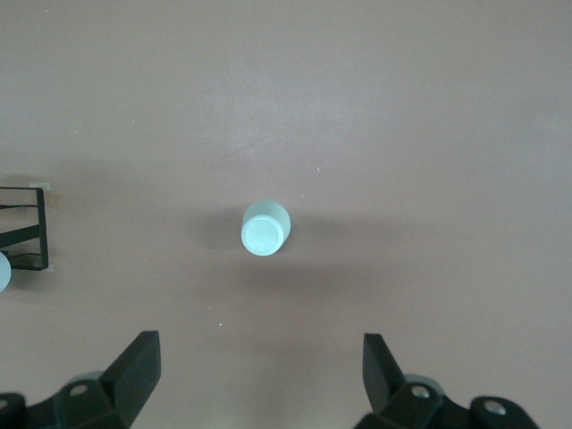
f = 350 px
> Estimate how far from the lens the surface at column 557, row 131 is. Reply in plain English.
About 51.3 centimeters from the camera.
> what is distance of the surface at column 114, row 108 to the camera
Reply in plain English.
Estimated at 51.5 centimeters.
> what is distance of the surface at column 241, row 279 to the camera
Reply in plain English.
I'd estimate 55.8 centimeters.
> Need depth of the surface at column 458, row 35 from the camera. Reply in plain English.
Approximately 49.2 centimeters.
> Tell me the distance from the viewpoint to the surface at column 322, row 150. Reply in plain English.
The camera is 52.2 centimeters from the surface at column 322, row 150.
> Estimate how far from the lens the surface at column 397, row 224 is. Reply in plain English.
Estimated at 53.9 centimeters.
